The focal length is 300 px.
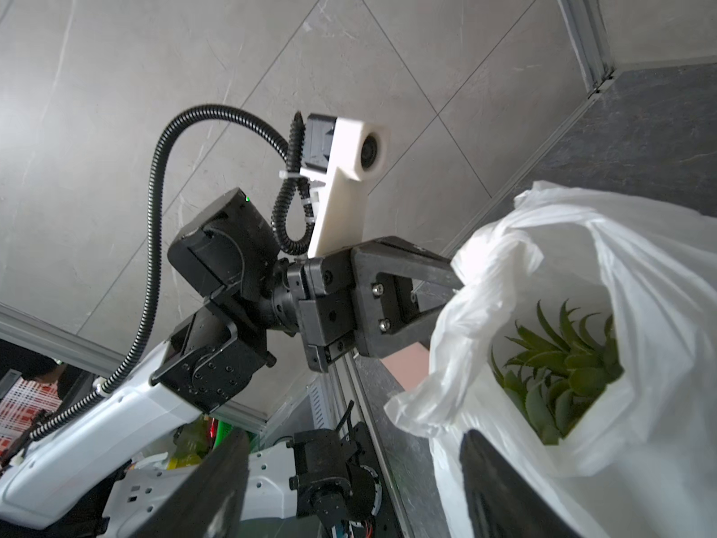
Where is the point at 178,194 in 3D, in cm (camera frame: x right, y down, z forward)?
(-29.5, -11.4, 49.2)

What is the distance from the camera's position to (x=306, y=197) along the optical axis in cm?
19.6

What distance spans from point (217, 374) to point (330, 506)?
24.0cm

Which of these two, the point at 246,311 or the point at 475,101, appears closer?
the point at 246,311

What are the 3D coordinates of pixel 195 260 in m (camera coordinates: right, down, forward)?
(-0.116, -0.006, 0.215)

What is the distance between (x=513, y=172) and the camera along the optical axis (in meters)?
0.642

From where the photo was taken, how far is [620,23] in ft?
1.646

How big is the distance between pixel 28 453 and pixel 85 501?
0.264 ft

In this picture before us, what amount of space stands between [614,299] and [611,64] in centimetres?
67.2

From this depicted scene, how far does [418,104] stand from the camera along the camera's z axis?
53.3cm

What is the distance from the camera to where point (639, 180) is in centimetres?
40.8

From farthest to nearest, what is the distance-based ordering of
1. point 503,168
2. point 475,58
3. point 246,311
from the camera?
point 503,168 > point 475,58 > point 246,311

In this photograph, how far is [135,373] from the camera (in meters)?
0.258

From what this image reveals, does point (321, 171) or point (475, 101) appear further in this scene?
point (475, 101)

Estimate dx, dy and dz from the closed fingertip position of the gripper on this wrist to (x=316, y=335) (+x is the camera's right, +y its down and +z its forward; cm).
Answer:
(-2.6, -1.4, 8.4)

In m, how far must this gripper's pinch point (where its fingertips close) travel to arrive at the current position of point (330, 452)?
0.340

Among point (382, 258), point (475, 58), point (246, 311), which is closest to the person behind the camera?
point (382, 258)

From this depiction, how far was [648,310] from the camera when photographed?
11.7 centimetres

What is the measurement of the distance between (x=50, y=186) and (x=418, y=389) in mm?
594

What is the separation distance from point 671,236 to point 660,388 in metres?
0.057

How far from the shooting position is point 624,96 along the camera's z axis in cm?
49.2

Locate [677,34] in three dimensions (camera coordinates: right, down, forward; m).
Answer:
(0.481, -0.328, 0.454)

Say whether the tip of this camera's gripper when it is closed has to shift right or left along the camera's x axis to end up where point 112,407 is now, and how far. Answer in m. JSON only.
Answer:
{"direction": "left", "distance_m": 0.203}

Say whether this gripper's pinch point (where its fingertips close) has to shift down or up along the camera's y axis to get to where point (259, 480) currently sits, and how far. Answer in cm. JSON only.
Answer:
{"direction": "down", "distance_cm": 18.1}

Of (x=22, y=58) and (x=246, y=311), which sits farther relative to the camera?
(x=22, y=58)

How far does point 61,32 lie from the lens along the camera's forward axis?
380mm

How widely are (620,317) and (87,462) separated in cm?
39.1
